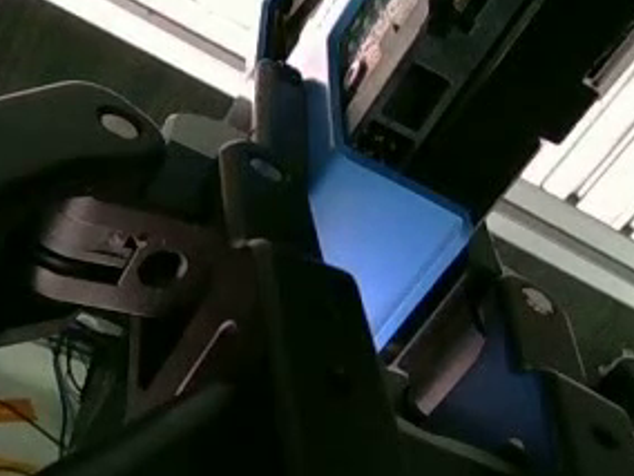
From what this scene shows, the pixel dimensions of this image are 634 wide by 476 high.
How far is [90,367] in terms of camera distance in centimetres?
140.9

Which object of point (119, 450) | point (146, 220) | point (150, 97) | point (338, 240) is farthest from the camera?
point (150, 97)

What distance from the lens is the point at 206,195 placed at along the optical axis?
4.57 inches

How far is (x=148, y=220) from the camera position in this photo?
10.7cm

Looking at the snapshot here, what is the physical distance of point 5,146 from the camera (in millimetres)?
96

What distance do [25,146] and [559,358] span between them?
0.073 m

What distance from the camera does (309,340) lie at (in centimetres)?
8.8

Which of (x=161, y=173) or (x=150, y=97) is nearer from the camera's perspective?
(x=161, y=173)

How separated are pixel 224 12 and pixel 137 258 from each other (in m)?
0.351

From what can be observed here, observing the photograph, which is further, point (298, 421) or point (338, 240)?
point (338, 240)

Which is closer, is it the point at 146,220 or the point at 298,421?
the point at 298,421

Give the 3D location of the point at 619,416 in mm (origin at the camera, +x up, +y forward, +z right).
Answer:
(-21, 105, 35)

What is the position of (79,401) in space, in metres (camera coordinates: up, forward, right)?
(-0.257, 1.384, -0.375)

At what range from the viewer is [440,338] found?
0.438 feet

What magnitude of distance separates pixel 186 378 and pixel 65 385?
55.97 inches

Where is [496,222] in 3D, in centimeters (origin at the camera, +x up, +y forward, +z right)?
(0.9, 50.3, 10.1)

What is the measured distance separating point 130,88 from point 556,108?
1.274m

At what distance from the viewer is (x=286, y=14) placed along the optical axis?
8.72 inches

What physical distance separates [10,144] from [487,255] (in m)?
0.076

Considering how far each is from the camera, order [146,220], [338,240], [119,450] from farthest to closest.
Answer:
[338,240], [146,220], [119,450]

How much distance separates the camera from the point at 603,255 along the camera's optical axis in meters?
0.518

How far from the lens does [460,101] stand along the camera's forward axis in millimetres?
127

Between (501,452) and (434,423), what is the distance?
1.9 centimetres
